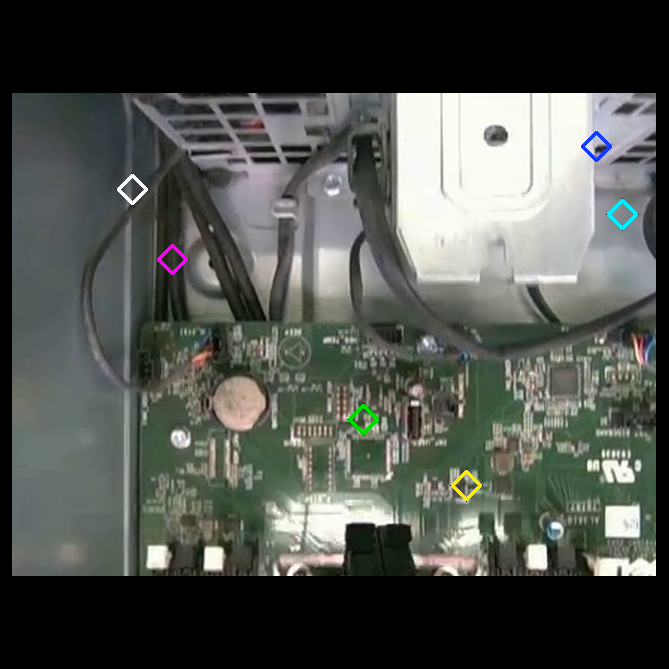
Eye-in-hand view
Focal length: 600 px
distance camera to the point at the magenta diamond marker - 24 cm
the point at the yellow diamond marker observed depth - 23 cm
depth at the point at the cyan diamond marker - 24 cm
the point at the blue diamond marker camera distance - 20 cm
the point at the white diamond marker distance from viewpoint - 22 cm
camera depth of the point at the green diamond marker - 23 cm
